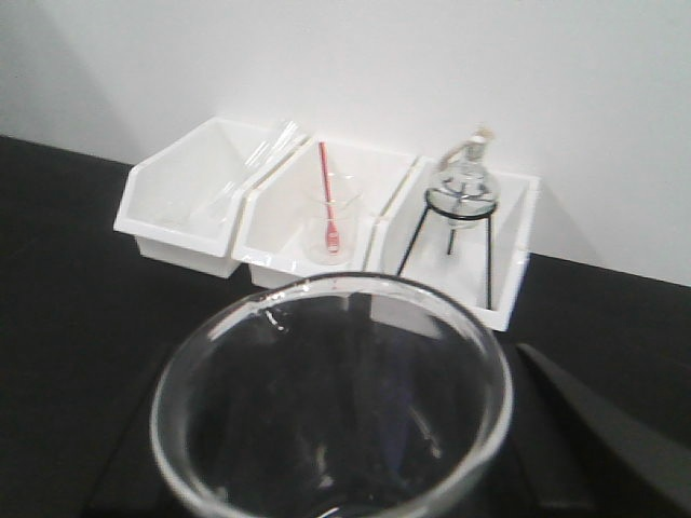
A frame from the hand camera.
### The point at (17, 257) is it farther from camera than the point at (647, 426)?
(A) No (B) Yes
(B) Yes

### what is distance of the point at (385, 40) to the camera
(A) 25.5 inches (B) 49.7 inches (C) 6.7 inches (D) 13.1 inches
(A) 25.5 inches

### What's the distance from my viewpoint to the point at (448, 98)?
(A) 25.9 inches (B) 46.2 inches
(A) 25.9 inches

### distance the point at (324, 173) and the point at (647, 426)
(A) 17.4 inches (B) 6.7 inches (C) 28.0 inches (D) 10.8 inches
(A) 17.4 inches

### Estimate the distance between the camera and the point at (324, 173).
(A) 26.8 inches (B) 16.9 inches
(A) 26.8 inches

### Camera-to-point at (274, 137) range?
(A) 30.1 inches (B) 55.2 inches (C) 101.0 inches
(A) 30.1 inches

